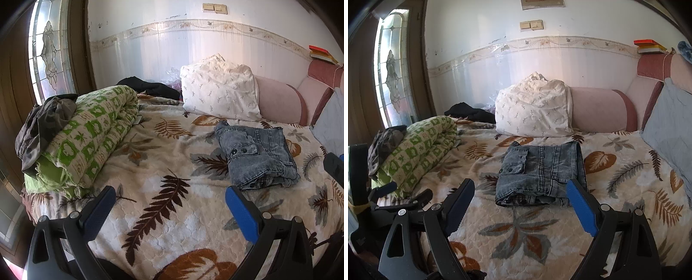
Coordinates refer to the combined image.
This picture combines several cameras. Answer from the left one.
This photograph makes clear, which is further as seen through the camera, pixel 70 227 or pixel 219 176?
pixel 219 176

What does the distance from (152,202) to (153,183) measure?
45 millimetres

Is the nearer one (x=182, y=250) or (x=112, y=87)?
(x=182, y=250)

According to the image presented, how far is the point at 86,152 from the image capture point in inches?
8.82

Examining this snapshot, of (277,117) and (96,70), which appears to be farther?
(96,70)

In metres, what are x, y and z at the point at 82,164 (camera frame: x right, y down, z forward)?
(-0.166, 0.030, 0.210)

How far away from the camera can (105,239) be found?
0.174m

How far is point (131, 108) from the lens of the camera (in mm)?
502

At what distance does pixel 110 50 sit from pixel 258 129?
1201 mm

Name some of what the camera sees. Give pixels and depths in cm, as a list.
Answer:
- black garment [148,85]: 66.6 cm
- white pillow [219,88]: 50.7 cm
- leaf-patterned blanket [163,163]: 33.2 cm
- grey-blue denim pants [258,155]: 24.1 cm
- rolled green-and-white quilt [85,138]: 22.8 cm

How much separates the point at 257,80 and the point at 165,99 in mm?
536

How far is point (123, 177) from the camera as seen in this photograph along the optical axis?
0.282m

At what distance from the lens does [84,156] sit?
218 millimetres

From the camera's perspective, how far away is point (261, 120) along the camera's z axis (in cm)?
52.5

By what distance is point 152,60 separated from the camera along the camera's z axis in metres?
0.826

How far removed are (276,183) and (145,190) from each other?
290 mm

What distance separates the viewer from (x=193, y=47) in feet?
2.305

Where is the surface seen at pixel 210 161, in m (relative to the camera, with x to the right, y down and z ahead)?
(0.108, 0.037, 0.337)
